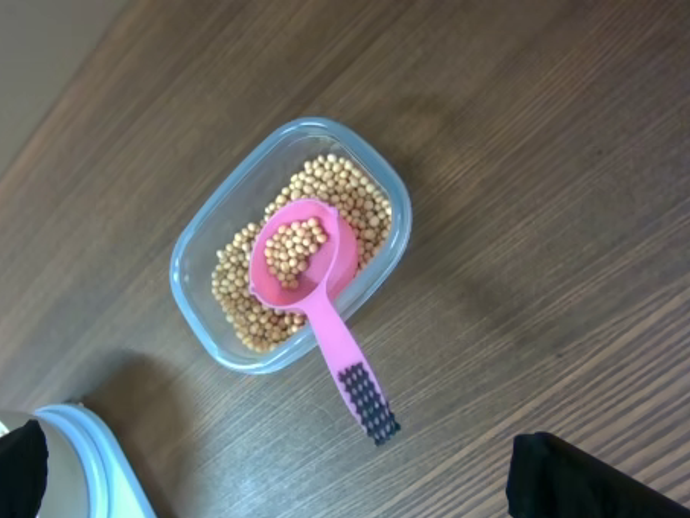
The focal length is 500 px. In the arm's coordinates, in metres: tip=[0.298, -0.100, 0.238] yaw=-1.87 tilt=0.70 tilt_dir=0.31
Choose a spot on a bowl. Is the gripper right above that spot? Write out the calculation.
Bowl: at (309, 137)
Where the gripper would land: (455, 374)
Gap right in the image ≈ -0.075 m
Gap up in the image ≈ 0.148 m
Image right, in the arm's axes = (cos(yaw), sin(yaw)) = (cos(-1.87), sin(-1.87)) = (-0.295, -0.956)
Image up, in the arm's axes = (-sin(yaw), cos(yaw)) = (0.956, -0.295)
Move = gap right × image right + gap up × image up = -0.075 × (-0.295, -0.956) + 0.148 × (0.956, -0.295) = (0.164, 0.028) m
New position = tip + move = (0.298, -0.100) + (0.164, 0.028) = (0.462, -0.072) m
Distance to move = √(0.164² + 0.028²) = 0.166 m
Lined up (within 0.02 m)? 0.166 ≥ 0.02, so no
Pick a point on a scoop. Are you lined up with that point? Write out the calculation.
Scoop: at (326, 320)
Where the gripper would land: (455, 374)
Gap right in the image ≈ -0.057 m
Gap up in the image ≈ 0.033 m
Image right, in the arm's axes = (cos(yaw), sin(yaw)) = (cos(-1.87), sin(-1.87)) = (-0.295, -0.956)
Image up, in the arm's axes = (-sin(yaw), cos(yaw)) = (0.956, -0.295)
Move = gap right × image right + gap up × image up = -0.057 × (-0.295, -0.956) + 0.033 × (0.956, -0.295) = (0.048, 0.045) m
New position = tip + move = (0.298, -0.100) + (0.048, 0.045) = (0.346, -0.055) m
Distance to move = √(0.048² + 0.045²) = 0.066 m
Lined up (within 0.02 m)? 0.066 ≥ 0.02, so no
